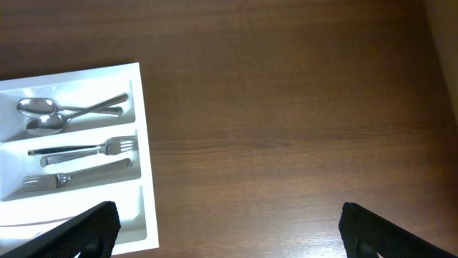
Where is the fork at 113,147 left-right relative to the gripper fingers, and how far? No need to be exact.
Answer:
22 cm left
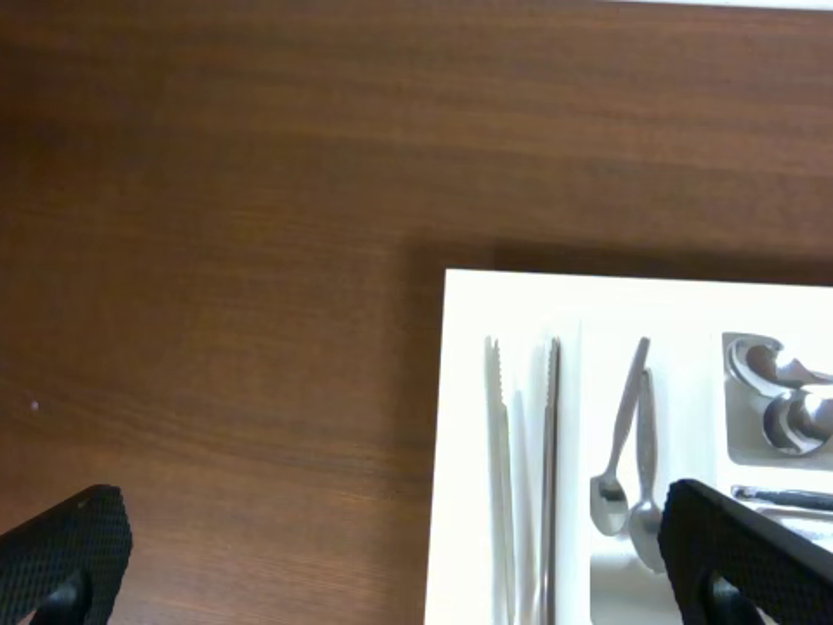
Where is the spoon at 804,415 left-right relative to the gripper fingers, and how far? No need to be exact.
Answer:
27 cm right
